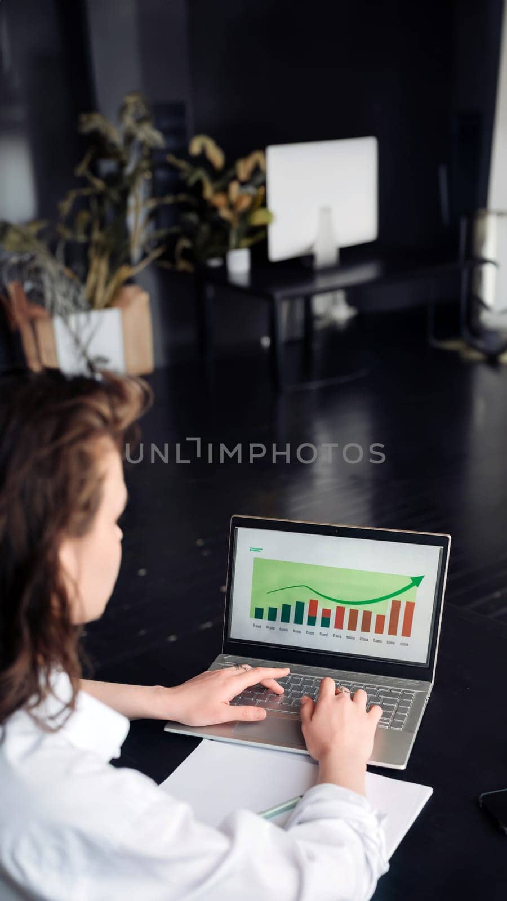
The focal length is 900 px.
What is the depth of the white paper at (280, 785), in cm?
105.7
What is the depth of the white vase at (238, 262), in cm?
523.0
